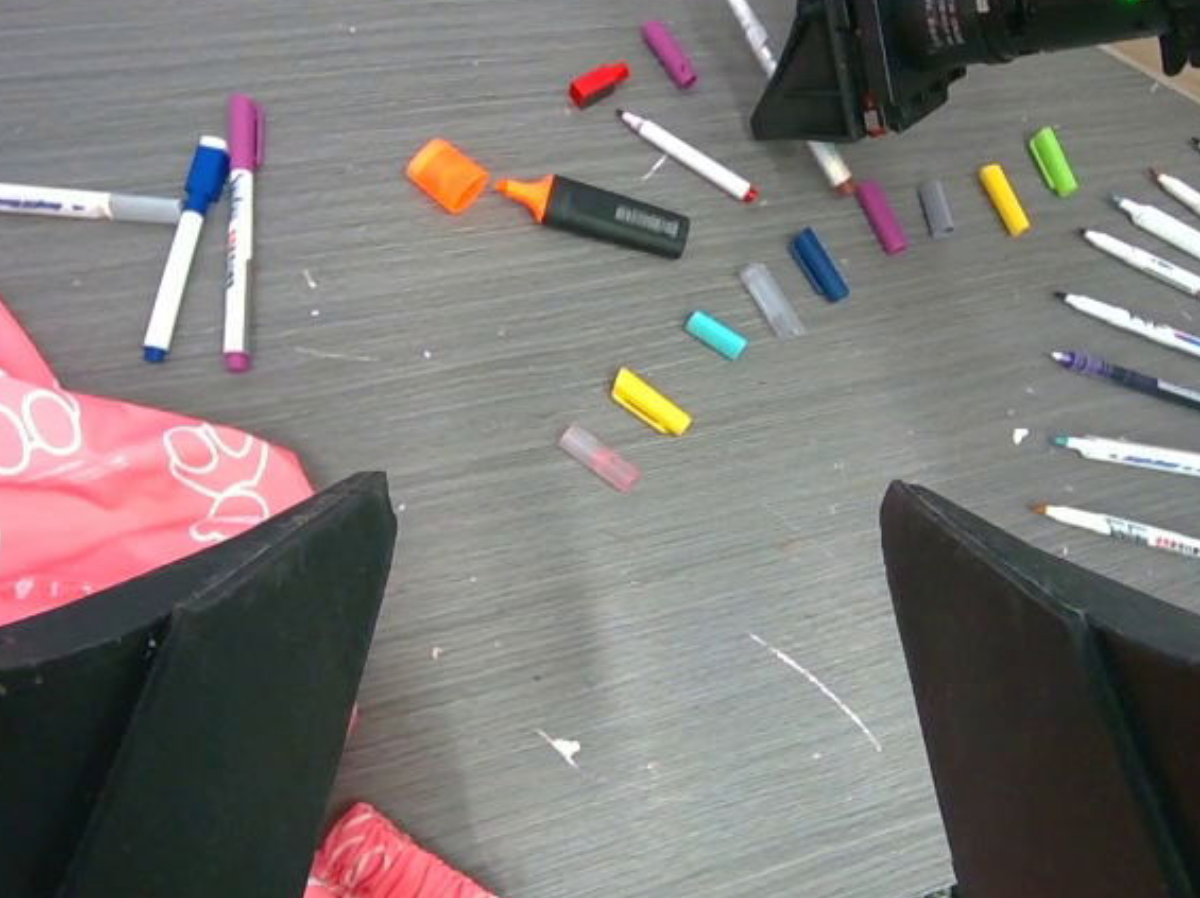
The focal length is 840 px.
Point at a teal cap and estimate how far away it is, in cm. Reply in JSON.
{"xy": [701, 325], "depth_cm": 41.5}
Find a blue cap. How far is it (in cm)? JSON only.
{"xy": [806, 247], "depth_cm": 43.8}
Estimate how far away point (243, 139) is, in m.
0.40
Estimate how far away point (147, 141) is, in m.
0.40
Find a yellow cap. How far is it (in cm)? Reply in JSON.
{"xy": [631, 389], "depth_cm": 39.7}
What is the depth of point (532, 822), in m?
0.35
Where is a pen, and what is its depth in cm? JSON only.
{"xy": [245, 113], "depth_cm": 40.2}
